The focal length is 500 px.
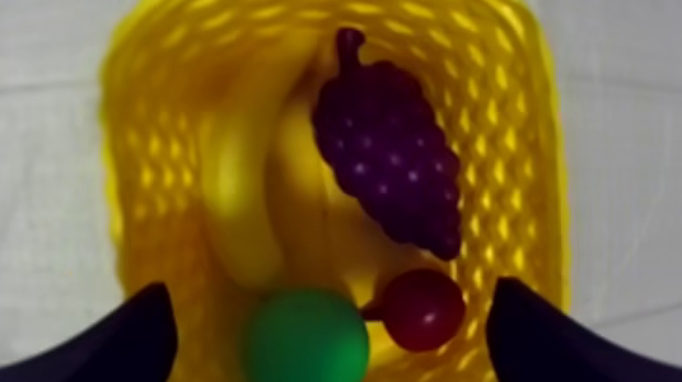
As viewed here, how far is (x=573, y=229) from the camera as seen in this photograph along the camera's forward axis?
0.989 feet

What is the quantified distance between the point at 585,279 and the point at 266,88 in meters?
0.240

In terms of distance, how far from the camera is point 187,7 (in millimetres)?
176

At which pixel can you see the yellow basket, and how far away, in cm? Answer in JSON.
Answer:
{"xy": [152, 116], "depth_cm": 18.5}

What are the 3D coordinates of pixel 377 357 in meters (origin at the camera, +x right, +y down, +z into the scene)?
(0.020, 0.095, 0.272)

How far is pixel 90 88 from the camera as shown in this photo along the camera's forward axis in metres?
0.254

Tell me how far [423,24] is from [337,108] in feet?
0.196

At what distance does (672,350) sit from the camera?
1.050 feet

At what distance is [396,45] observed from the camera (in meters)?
0.257

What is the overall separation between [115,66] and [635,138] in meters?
0.329

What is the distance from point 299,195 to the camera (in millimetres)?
272

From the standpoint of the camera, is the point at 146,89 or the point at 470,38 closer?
the point at 146,89

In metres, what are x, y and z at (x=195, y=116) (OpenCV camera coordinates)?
(-0.067, -0.034, 0.219)

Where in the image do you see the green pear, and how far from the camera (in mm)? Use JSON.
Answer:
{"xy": [304, 354], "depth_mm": 213}

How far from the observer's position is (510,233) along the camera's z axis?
0.765ft

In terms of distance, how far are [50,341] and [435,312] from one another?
0.226 m

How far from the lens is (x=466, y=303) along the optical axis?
0.834ft

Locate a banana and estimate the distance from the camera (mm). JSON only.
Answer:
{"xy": [243, 192], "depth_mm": 232}

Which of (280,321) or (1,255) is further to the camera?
(1,255)

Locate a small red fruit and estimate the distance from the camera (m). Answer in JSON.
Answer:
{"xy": [425, 308], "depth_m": 0.243}

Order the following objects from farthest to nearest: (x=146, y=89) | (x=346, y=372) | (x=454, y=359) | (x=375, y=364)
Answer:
1. (x=375, y=364)
2. (x=454, y=359)
3. (x=346, y=372)
4. (x=146, y=89)
